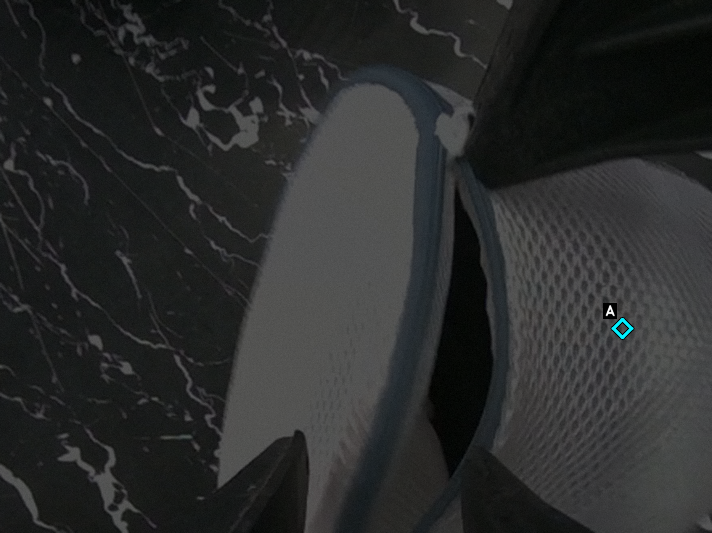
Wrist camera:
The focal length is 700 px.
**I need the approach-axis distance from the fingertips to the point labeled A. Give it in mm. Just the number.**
35

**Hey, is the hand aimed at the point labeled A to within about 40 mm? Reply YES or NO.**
NO

